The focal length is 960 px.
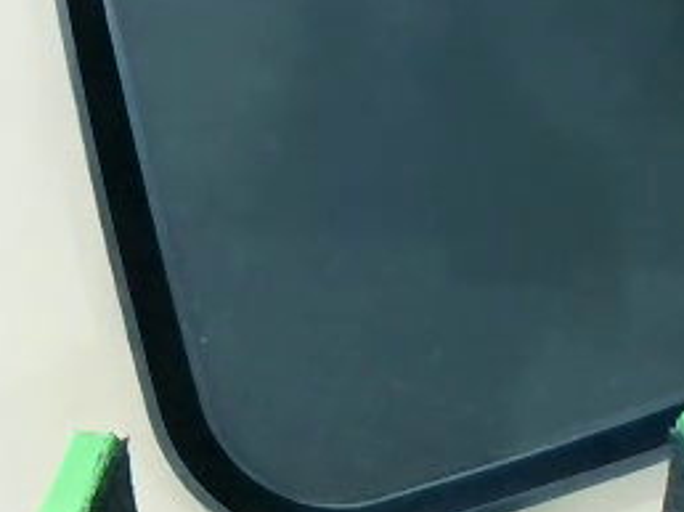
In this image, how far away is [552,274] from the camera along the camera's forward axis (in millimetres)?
294

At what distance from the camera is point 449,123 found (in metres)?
0.31

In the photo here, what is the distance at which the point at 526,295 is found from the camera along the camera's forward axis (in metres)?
0.29

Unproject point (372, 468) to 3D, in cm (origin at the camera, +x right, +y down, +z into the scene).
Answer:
(0.9, 6.6, 29.2)

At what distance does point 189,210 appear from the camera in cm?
31.3

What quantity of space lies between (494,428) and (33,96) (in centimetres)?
19.8

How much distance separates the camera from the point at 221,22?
0.32 meters

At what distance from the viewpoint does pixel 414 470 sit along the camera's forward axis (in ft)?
0.95

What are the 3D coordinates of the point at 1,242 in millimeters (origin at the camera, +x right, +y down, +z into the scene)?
(-120, -3, 325)

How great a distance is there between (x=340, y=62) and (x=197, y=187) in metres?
0.06

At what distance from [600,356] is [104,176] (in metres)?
0.17

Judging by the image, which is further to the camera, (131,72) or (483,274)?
(131,72)

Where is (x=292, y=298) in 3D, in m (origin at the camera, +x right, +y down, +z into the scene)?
(-0.016, 0.014, 0.304)

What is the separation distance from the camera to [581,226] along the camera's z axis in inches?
11.61

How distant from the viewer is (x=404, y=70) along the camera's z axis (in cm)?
31.1

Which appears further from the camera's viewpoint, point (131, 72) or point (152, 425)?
point (131, 72)

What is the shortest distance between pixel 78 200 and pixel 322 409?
0.366 ft

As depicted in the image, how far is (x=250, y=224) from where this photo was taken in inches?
12.18

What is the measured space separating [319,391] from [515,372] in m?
0.06

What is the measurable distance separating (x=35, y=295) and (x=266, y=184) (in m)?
0.09
